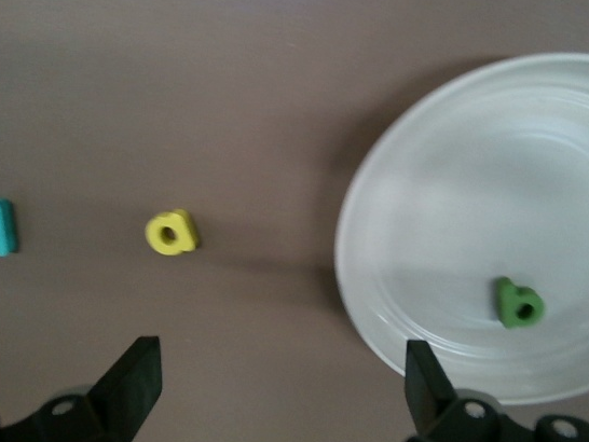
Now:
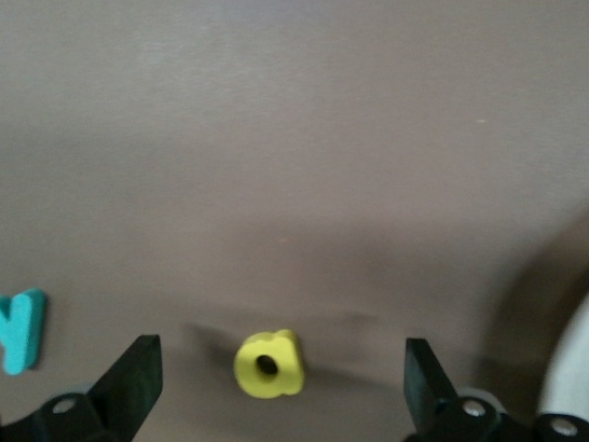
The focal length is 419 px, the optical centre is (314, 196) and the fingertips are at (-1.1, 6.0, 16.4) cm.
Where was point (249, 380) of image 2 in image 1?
[158, 243]
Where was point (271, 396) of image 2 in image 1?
[174, 253]
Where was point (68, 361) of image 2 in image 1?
[38, 245]
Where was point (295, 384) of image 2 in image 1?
[189, 245]
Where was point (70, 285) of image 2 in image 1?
[26, 192]
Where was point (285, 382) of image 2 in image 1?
[182, 243]
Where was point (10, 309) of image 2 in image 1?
out of view
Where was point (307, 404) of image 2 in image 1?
[201, 258]
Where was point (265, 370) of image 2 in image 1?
[167, 236]
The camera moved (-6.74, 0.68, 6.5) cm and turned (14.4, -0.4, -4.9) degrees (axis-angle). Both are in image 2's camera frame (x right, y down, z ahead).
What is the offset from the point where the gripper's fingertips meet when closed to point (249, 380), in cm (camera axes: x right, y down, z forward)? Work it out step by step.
In image 1: (158, 243)
Lens distortion: small
Corrected for the turn = (158, 243) rotated by (-14.4, 0.4, 4.9) degrees = (144, 340)
Parallax in x = 144 - 249 = -105 px
Pixels from centre = 144 - 314 = -170 px
Depth = (focal length × move right - pixels from centre × move ahead) / parallax = (419 × (-6.74) - (-170) × 6.5) / (-105) = (-2824.06 - (-1105)) / (-105) = -1719.06 / (-105) = 16.4 cm
Right of the camera = (x - centre x) × depth / focal length = (249 - 314) × 16.4 / 419 = -2.5 cm
Down from the camera = (y - centre y) × depth / focal length = (380 - 196) × 16.4 / 419 = 7.2 cm
Offset = (right, down, depth) - fingertips = (-2.5, 7.2, 16.4) - (-1.1, 6.0, 16.4) = (-1.4, 1.2, 0.0) cm
Would the fingertips close on that exact spot? maybe
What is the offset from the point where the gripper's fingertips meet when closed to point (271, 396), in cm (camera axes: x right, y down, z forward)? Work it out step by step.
In image 1: (174, 253)
Lens distortion: small
Corrected for the turn = (174, 253) rotated by (-14.4, 0.4, 4.9) degrees = (159, 353)
Parallax in x = 159 - 271 = -112 px
Pixels from centre = 159 - 314 = -155 px
Depth = (focal length × move right - pixels from centre × move ahead) / parallax = (419 × (-6.74) - (-155) × 6.5) / (-112) = (-2824.06 - (-1007.5)) / (-112) = -1816.56 / (-112) = 16.2 cm
Right of the camera = (x - centre x) × depth / focal length = (271 - 314) × 16.2 / 419 = -1.7 cm
Down from the camera = (y - centre y) × depth / focal length = (396 - 196) × 16.2 / 419 = 7.7 cm
Offset = (right, down, depth) - fingertips = (-1.7, 7.7, 16.2) - (-1.1, 6.0, 16.4) = (-0.6, 1.7, -0.2) cm
Would the fingertips close on that exact spot? maybe
